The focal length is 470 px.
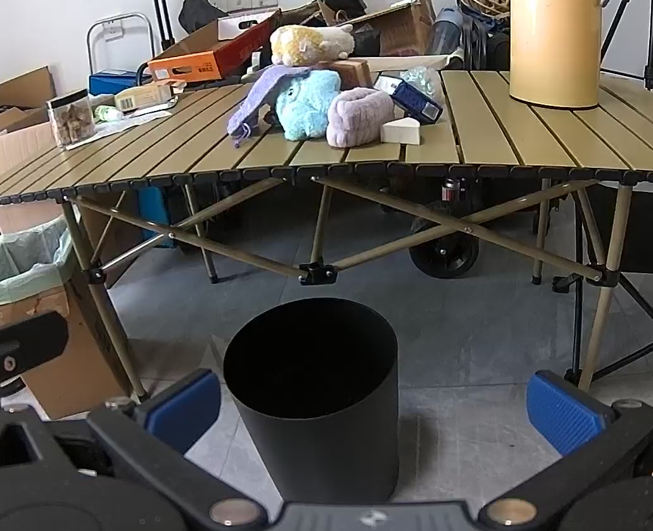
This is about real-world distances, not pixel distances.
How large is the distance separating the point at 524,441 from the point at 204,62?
3.366 feet

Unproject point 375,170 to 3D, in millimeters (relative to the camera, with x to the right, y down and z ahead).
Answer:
(47, -94, 457)

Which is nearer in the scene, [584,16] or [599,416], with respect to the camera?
[599,416]

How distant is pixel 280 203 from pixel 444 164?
3.924 ft

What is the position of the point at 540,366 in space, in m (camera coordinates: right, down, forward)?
(0.411, 0.198, 0.834)

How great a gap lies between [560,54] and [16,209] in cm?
138.4

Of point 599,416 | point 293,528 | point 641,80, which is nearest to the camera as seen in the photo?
point 293,528

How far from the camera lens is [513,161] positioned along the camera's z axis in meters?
0.432

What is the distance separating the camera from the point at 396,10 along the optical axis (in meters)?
0.982

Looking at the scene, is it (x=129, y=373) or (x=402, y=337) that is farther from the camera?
(x=402, y=337)

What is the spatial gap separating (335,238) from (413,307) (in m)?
0.387

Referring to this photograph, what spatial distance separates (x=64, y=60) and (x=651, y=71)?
205.2 cm

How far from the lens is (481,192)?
103.4 cm

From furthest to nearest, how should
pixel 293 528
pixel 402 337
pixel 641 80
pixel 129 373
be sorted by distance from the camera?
pixel 641 80
pixel 402 337
pixel 129 373
pixel 293 528

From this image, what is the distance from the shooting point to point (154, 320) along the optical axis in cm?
112.7

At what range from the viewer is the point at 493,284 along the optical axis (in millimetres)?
1071

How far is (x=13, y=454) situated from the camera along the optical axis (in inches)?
2.85

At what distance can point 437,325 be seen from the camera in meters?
0.983

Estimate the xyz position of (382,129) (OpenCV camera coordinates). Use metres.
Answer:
(0.060, -0.149, 0.502)

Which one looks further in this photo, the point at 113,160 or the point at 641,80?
the point at 641,80

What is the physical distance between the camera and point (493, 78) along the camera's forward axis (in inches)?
30.84

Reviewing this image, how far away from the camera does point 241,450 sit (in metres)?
0.771

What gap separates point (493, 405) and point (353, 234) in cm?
71.5
